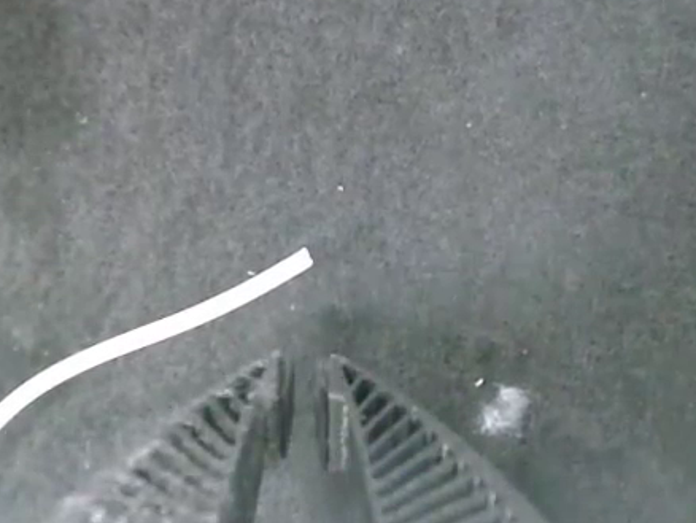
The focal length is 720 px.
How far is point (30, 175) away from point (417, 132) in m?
0.08

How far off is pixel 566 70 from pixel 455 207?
1.41 inches

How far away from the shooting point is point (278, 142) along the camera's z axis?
14.5 centimetres

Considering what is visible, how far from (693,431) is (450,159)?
0.232ft

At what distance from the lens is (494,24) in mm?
145

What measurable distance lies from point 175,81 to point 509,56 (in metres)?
0.07

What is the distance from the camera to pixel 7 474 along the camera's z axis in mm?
140

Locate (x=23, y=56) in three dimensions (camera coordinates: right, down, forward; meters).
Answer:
(-0.065, -0.041, 0.146)

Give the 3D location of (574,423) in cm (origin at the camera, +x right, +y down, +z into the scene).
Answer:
(4.4, 3.2, 14.1)

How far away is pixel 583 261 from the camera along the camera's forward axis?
0.469ft

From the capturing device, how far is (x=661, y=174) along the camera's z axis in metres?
0.14

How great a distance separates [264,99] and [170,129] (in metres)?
0.02

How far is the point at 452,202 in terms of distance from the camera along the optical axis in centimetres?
14.3

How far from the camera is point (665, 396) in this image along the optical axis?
0.14 m

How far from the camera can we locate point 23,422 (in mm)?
141

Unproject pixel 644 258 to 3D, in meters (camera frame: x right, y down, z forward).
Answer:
(0.058, -0.001, 0.143)

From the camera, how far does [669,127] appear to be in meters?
0.14
